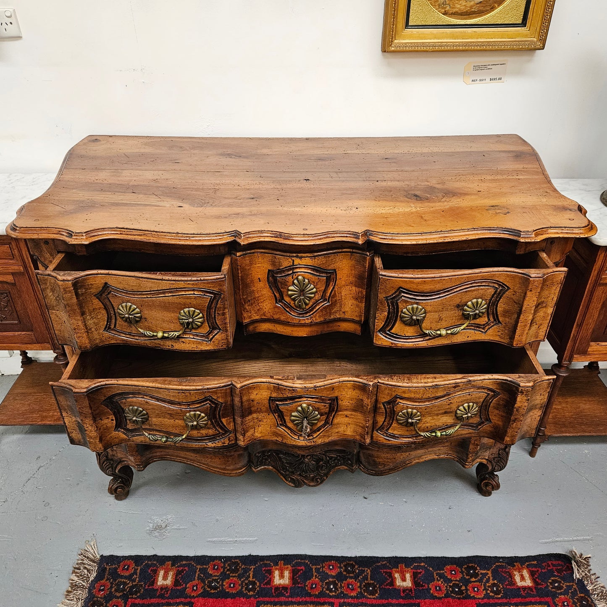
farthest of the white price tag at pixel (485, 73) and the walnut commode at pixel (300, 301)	white price tag
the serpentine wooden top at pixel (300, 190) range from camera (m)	1.748
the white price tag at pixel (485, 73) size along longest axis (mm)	106
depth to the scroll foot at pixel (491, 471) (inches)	75.3
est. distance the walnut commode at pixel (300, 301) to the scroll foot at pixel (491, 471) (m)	0.666
